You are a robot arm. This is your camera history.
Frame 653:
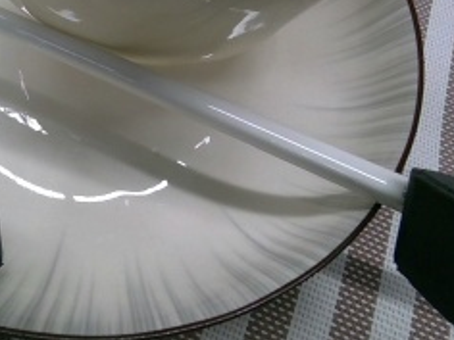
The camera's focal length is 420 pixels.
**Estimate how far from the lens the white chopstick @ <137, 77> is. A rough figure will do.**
About 90 mm

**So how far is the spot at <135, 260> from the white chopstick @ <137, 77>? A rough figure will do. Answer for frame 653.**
About 47 mm

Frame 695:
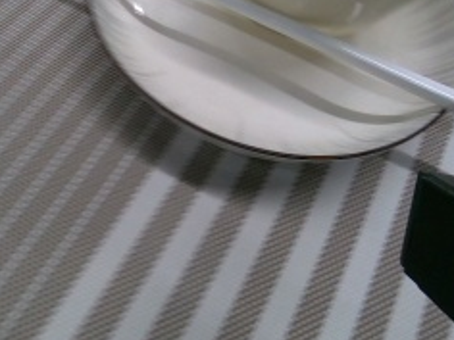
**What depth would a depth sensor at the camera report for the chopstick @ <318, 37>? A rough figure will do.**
About 188 mm

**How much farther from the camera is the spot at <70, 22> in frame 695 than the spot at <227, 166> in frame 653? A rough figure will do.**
80 mm

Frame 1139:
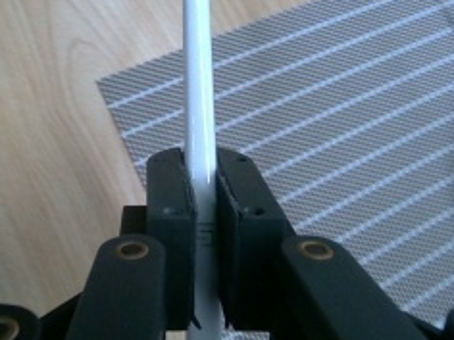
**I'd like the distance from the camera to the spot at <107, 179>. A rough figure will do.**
About 159 mm

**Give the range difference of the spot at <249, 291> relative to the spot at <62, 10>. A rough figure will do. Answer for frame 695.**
About -38 mm

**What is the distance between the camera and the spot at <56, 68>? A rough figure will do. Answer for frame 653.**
About 124 mm

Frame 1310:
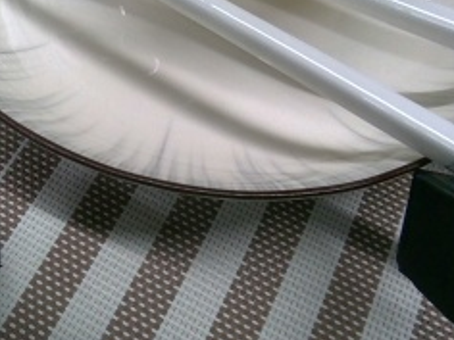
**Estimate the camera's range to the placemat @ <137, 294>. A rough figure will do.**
About 104 mm

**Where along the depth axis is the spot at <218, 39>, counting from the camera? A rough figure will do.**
About 126 mm

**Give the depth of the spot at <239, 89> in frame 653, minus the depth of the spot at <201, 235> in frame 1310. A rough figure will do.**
25 mm

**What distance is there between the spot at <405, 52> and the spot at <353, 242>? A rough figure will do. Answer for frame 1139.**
About 96 mm

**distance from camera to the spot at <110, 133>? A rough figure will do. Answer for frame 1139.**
About 162 mm

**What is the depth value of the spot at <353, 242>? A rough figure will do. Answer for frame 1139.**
About 189 mm

